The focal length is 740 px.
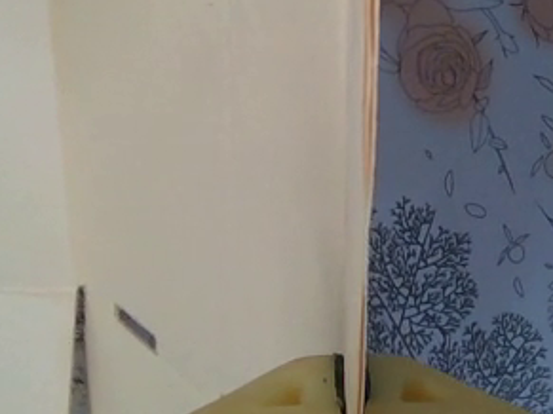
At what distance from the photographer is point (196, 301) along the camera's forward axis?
0.154 m

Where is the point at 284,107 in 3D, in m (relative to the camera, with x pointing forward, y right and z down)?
(0.115, 0.001, -0.016)

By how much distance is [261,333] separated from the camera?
13.4cm

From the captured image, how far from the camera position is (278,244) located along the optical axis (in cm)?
12.4

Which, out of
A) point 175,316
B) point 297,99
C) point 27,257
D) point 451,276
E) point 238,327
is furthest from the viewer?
point 451,276

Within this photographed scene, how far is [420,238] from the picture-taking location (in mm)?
224

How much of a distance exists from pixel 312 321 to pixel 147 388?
0.261ft

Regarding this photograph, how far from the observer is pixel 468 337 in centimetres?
23.3

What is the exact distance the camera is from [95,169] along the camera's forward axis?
18.2cm

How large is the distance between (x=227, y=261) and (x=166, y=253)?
0.084 ft

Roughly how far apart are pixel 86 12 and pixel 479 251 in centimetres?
13.5

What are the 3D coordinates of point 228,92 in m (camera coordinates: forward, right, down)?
(0.128, -0.008, -0.020)

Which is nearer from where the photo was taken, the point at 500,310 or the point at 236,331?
the point at 236,331

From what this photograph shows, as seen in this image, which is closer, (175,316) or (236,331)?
(236,331)

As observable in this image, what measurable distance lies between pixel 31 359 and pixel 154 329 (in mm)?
47

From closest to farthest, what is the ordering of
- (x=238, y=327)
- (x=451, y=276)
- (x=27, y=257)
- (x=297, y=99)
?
(x=297, y=99)
(x=238, y=327)
(x=27, y=257)
(x=451, y=276)

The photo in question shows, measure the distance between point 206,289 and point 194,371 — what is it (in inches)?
0.85

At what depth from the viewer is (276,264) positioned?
12.5 centimetres

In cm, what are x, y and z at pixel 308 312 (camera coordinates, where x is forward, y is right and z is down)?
(11.8, 0.5, 1.6)

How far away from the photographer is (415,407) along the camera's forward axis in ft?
0.257

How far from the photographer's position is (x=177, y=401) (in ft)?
0.565

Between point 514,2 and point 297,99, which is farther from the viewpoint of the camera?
point 514,2

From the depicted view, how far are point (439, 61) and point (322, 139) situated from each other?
0.390 feet
